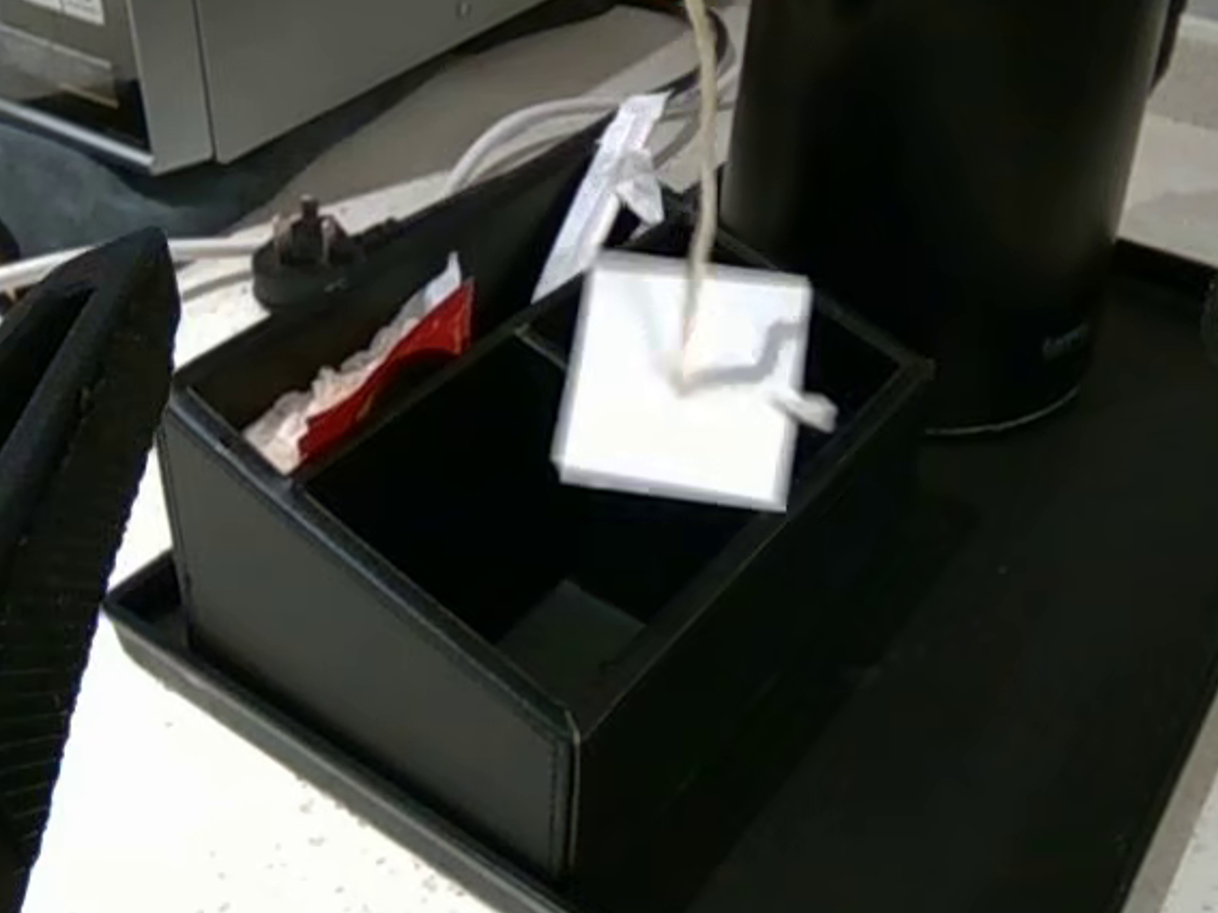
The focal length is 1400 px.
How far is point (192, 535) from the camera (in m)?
0.325
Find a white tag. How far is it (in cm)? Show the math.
Location: (660, 437)
Edge pixels: (570, 364), (800, 396)
Size in the image = sqrt((800 - 570)^2 + (396 - 364)^2) = 232 px
Actual size ≈ 5.4 cm
Depth = focal length * actual size / size in the image = 1400 * 5.4 / 232 = 32.6 cm
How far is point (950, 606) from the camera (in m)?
0.371
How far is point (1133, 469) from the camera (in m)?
0.418
